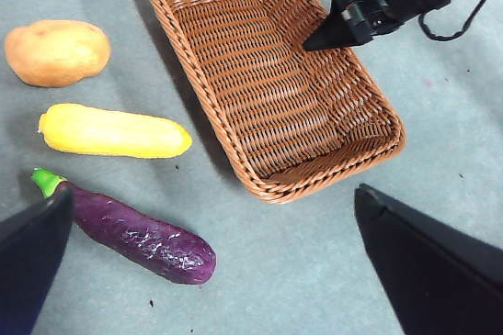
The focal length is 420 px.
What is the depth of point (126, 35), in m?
0.47
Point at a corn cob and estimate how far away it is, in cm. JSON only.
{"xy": [114, 131], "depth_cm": 36.8}
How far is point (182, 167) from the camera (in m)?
0.41
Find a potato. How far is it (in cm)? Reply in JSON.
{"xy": [57, 53], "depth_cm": 37.6}
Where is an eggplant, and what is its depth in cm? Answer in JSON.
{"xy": [136, 229], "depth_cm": 33.2}
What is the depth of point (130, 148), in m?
0.37
